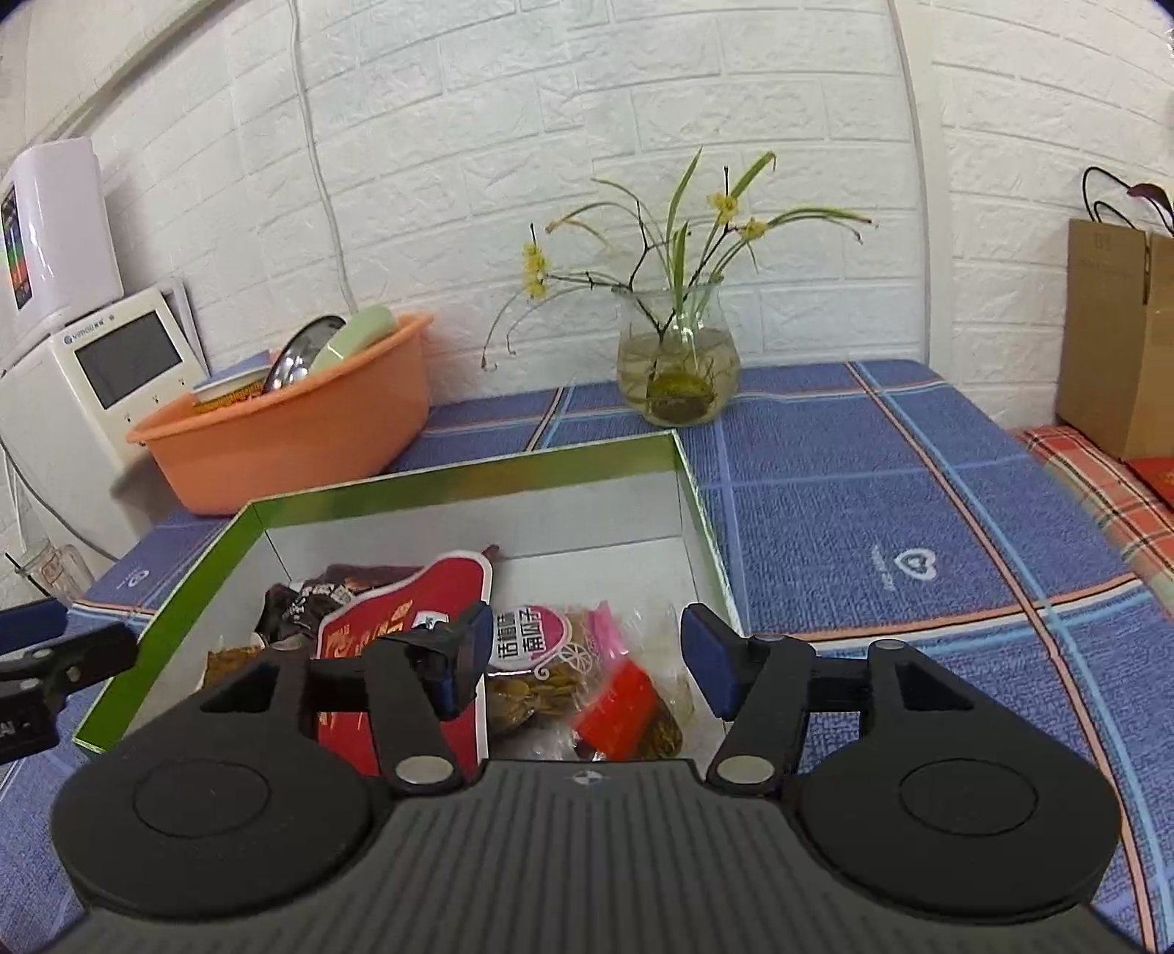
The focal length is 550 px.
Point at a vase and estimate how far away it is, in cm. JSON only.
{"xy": [679, 365], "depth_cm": 44.8}
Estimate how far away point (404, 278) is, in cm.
58.0
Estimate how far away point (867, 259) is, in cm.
49.2
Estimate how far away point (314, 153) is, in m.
0.509
